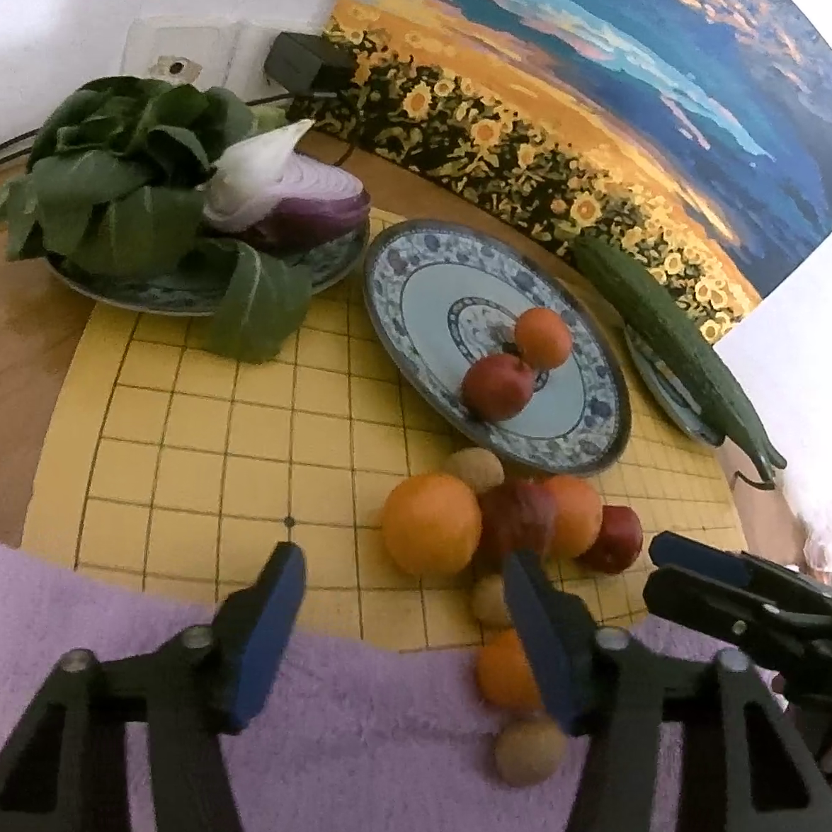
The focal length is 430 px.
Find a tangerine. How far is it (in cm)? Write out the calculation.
Pixel: (430, 518)
Endpoints: (431, 473), (431, 574)
Apparent span = 574 − 473 = 101 px
Actual span ≈ 3.2 cm
Distance from the camera = focal length × actual span / apparent span = 430 × 3.2 / 101 = 13.6 cm
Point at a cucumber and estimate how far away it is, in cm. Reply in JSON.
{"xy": [611, 269], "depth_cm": 28.2}
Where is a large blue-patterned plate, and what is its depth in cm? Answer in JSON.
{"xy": [446, 291], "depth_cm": 23.4}
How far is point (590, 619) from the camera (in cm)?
8.0
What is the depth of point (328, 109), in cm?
29.0
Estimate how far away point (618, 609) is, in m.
0.185
